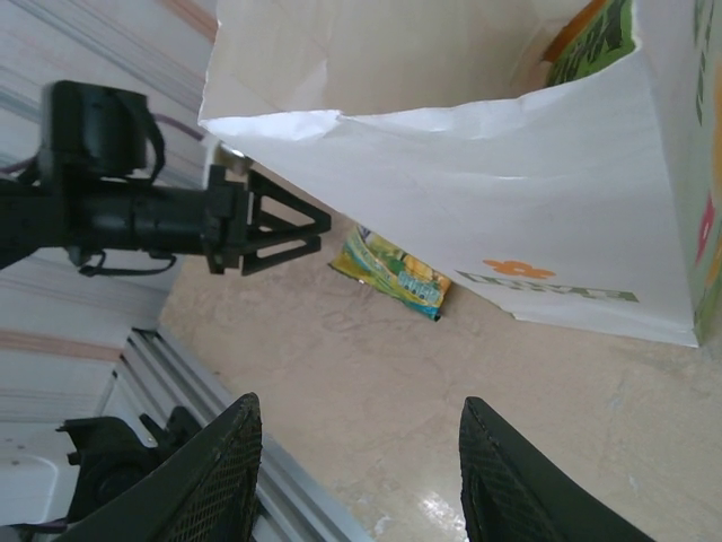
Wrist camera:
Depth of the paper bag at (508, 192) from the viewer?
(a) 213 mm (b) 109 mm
b
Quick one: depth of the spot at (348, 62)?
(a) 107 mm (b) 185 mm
b
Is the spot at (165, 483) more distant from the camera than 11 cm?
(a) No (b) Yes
a
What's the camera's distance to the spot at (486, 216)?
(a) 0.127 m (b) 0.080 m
a
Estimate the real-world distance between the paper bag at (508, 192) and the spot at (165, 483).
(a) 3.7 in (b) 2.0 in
a
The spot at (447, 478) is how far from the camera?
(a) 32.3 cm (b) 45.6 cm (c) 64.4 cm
a
